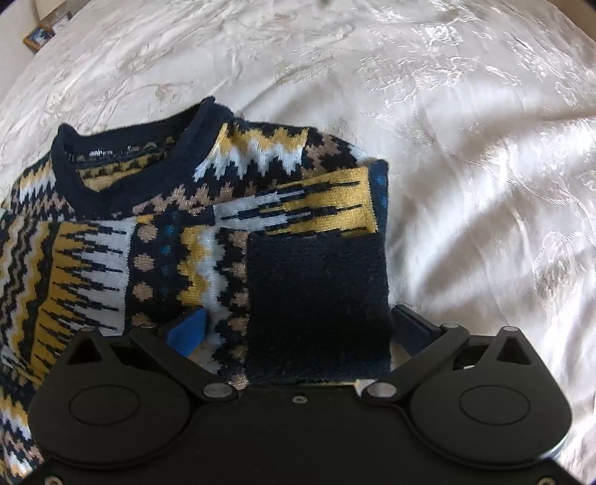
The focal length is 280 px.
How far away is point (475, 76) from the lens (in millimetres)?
189

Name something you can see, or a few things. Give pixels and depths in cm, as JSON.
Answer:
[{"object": "navy cuff", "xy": [317, 298], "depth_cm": 13.1}, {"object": "white embroidered bedspread", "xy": [465, 168], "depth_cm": 15.4}, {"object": "small knitted sweater", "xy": [156, 238], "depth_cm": 14.6}]

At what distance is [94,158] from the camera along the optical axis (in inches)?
7.36

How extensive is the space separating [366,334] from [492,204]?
0.375 feet

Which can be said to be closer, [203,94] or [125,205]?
[125,205]

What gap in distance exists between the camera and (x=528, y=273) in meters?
0.126

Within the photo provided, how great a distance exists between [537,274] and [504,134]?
10.9 centimetres

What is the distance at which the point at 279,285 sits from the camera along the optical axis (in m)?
0.134

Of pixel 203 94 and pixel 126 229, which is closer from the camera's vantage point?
pixel 126 229

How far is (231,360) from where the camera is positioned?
127 millimetres

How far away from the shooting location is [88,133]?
0.204 metres

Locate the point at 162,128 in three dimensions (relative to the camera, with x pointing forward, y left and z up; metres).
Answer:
(0.189, 0.113, 0.095)

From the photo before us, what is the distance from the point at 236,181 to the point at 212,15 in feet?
0.969

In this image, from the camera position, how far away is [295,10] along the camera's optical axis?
0.236 metres

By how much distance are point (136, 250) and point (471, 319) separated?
19.2 cm

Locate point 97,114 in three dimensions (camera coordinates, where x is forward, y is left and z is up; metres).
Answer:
(0.213, 0.221, 0.142)

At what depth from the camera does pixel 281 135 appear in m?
0.163
